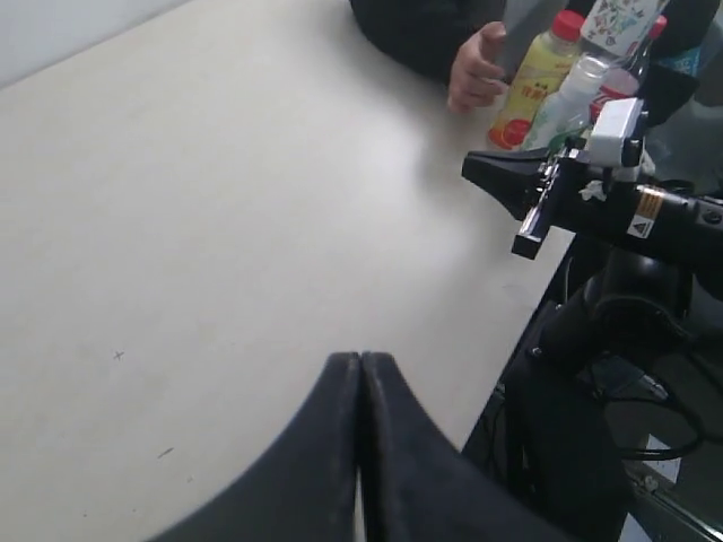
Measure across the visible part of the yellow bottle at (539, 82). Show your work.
True size: about 5.3 cm
Opposite edges: (519, 70), (553, 90)
Size in pixels = sqrt((553 - 519)^2 + (90 - 70)^2) = 39 px
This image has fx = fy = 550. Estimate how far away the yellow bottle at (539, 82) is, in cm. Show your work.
Depth = focal length * true size / size in pixels = 550 * 5.3 / 39 = 74.7 cm
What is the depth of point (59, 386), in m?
0.500
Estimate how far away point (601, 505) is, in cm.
50.4
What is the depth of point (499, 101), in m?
0.884
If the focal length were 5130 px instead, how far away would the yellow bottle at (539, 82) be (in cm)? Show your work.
Depth = focal length * true size / size in pixels = 5130 * 5.3 / 39 = 697.2 cm
